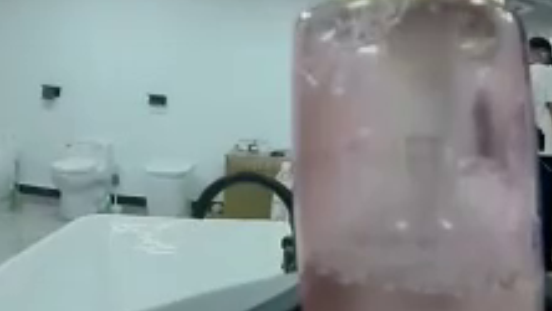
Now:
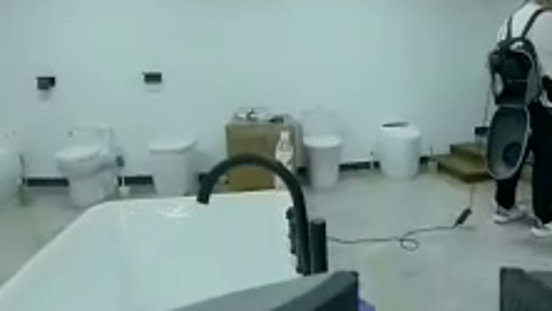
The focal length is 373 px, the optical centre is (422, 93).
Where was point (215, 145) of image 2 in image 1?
[212, 172]
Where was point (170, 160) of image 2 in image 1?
[165, 184]
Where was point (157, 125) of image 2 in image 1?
[157, 147]
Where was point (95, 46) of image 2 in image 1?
[104, 62]
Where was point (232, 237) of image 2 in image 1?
[222, 266]
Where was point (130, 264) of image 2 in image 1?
[113, 282]
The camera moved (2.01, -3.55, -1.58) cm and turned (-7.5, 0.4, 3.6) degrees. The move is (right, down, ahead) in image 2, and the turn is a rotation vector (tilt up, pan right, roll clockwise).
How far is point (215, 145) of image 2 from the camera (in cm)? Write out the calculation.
Match in image 1: (212, 172)
Lens distortion: too large to triangulate
Estimated depth ≈ 338.1 cm
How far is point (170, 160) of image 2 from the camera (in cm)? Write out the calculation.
Match in image 1: (165, 184)
Lens distortion: too large to triangulate
Estimated depth ≈ 268.8 cm
